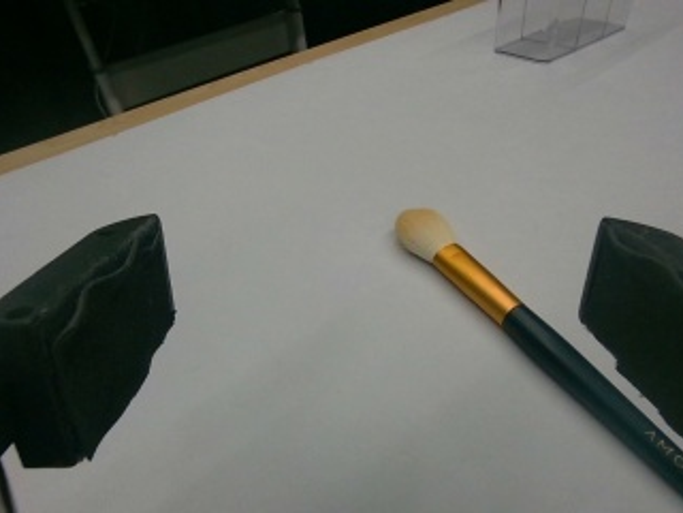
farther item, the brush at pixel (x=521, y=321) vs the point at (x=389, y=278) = point at (x=389, y=278)
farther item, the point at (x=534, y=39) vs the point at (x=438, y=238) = point at (x=534, y=39)
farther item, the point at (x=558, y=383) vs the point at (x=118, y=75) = point at (x=118, y=75)
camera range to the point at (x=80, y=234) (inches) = 10.9
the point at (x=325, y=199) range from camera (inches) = 10.8
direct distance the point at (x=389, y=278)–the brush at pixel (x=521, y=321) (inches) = 2.5
